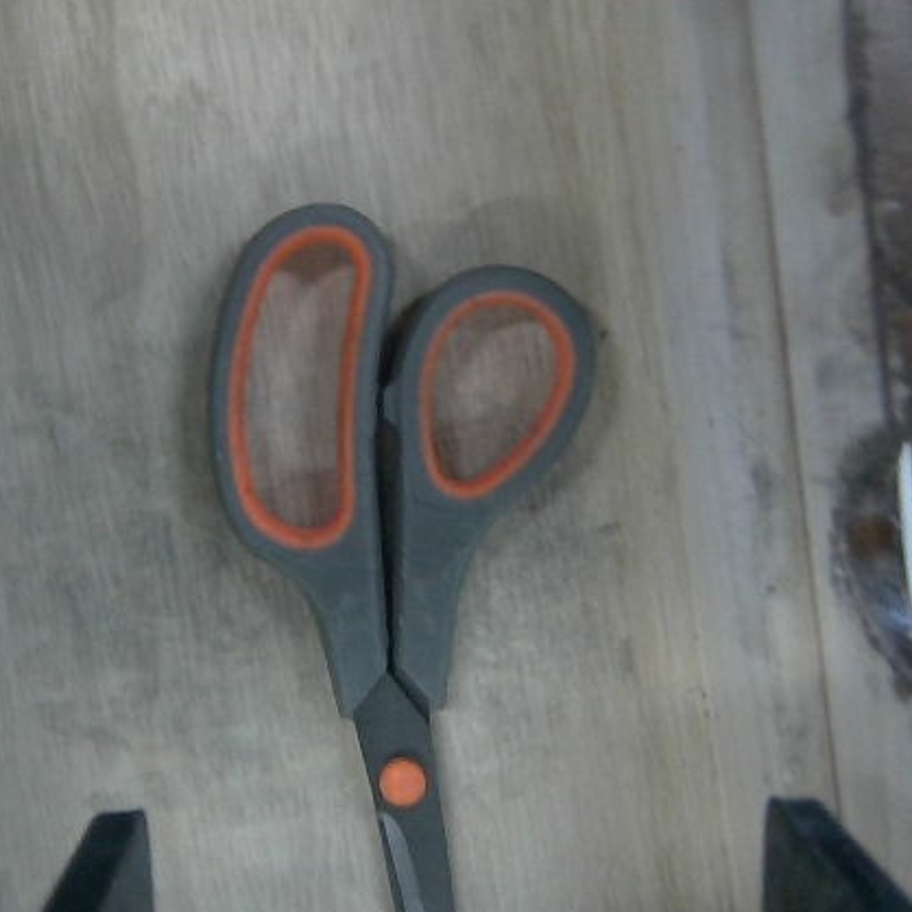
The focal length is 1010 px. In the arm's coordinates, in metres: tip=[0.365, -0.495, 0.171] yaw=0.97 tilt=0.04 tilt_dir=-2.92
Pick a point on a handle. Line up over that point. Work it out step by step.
Handle: at (330, 555)
Where the gripper would land: (441, 709)
Gap right in the picture ≈ -0.022 m
Gap up in the picture ≈ 0.035 m
Picture right, in the arm's axes = (cos(yaw), sin(yaw)) = (cos(0.97), sin(0.97)) = (0.565, 0.825)
Picture up, in the arm's axes = (-sin(yaw), cos(yaw)) = (-0.825, 0.565)
Move = gap right * picture right + gap up * picture up = -0.022 * (0.565, 0.825) + 0.035 * (-0.825, 0.565) = (-0.041, 0.002) m
Goal = tip + move = (0.365, -0.495) + (-0.041, 0.002) = (0.324, -0.493) m
Length of the move = sqrt((-0.041)^2 + 0.002^2) = 0.041 m
Lined up before moving (within 0.02 m)? 0.041 >= 0.02, so no
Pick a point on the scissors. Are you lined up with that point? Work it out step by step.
Scissors: at (378, 566)
Where the gripper would land: (441, 709)
Gap right in the picture ≈ -0.012 m
Gap up in the picture ≈ 0.032 m
Picture right, in the arm's axes = (cos(yaw), sin(yaw)) = (cos(0.97), sin(0.97)) = (0.565, 0.825)
Picture up, in the arm's axes = (-sin(yaw), cos(yaw)) = (-0.825, 0.565)
Move = gap right * picture right + gap up * picture up = -0.012 * (0.565, 0.825) + 0.032 * (-0.825, 0.565) = (-0.033, 0.008) m
Goal = tip + move = (0.365, -0.495) + (-0.033, 0.008) = (0.332, -0.487) m
Length of the move = sqrt((-0.033)^2 + 0.008^2) = 0.034 m
Lined up (within 0.02 m)? 0.034 >= 0.02, so no
